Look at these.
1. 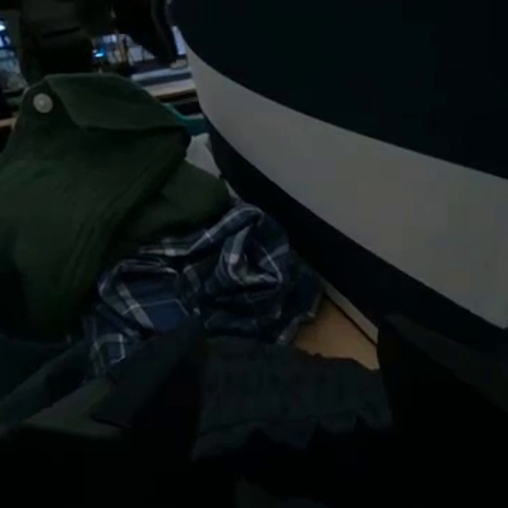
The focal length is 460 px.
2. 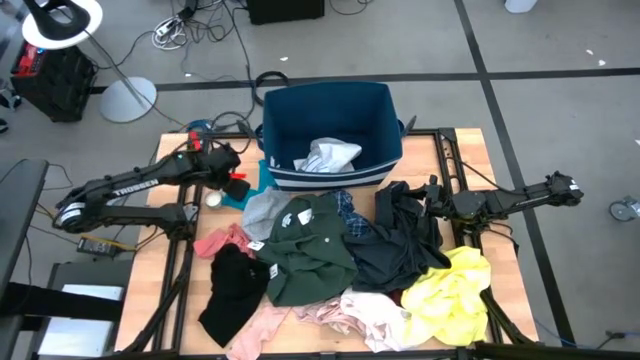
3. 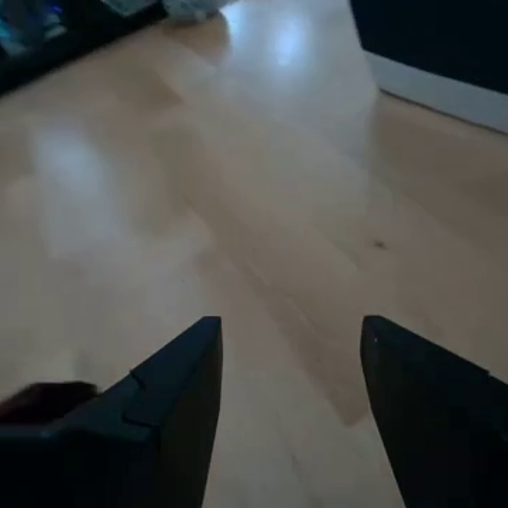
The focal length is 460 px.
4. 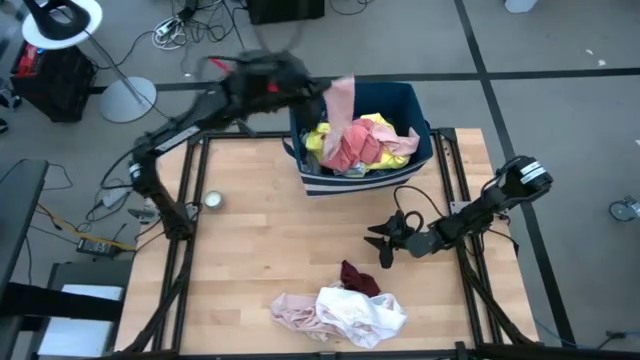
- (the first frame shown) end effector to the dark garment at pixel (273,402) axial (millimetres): 35
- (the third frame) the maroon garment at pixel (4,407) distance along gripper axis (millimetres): 50
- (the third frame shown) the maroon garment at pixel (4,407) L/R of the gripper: left
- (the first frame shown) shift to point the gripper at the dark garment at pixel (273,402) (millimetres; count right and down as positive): [-1, +48]
